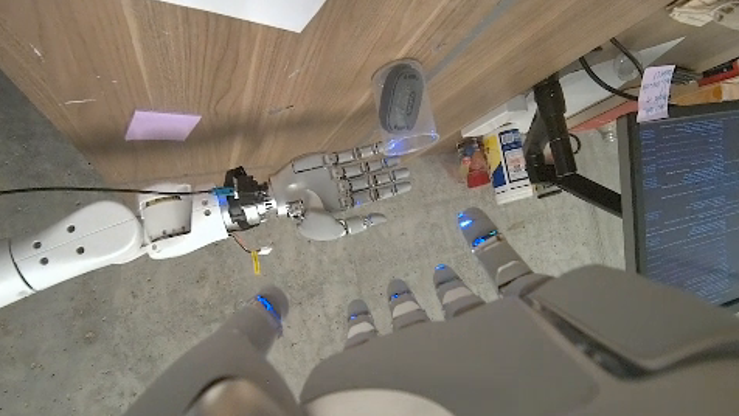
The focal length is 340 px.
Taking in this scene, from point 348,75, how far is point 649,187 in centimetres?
53.8

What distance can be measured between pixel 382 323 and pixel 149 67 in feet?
2.80

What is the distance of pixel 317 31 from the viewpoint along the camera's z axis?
0.35 m

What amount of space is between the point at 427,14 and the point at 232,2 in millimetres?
195

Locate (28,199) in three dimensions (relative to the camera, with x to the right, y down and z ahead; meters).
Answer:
(-0.786, -0.018, 0.742)

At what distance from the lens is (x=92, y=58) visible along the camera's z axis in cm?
30.3

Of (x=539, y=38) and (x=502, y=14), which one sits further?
(x=539, y=38)

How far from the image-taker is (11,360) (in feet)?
2.15

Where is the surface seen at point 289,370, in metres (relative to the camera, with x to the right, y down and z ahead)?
(-0.214, 0.398, 0.874)

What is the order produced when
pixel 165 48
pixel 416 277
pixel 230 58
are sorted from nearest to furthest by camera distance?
pixel 165 48
pixel 230 58
pixel 416 277

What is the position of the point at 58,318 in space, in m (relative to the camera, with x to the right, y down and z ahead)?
(-0.694, 0.227, 0.703)

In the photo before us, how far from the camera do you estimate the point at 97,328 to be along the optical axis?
28.72 inches

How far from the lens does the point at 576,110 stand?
1.04 meters

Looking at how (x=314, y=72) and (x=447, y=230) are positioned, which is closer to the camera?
(x=314, y=72)

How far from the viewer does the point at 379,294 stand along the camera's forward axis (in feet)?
3.39

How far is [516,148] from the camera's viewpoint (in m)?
1.08

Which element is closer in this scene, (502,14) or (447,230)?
(502,14)

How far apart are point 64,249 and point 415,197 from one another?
37.20 inches

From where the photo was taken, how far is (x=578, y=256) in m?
1.44

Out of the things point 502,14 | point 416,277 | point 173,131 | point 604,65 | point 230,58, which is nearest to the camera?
point 230,58

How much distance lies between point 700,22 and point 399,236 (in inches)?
29.58

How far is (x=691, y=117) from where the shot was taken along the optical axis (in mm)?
659

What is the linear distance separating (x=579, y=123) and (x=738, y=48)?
1.115ft
